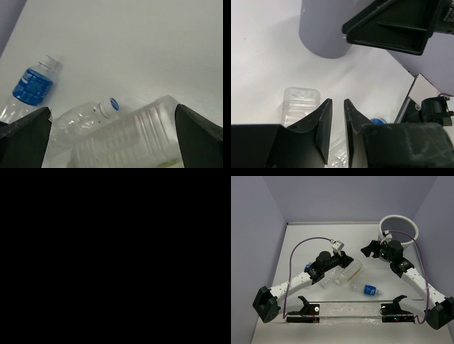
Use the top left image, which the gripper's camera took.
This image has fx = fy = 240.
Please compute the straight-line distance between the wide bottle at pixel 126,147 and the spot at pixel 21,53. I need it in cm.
47 centimetres

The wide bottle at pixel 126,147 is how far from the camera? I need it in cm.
The camera is 32 centimetres from the wide bottle at pixel 126,147.

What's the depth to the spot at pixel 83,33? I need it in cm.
Its depth is about 54 centimetres.

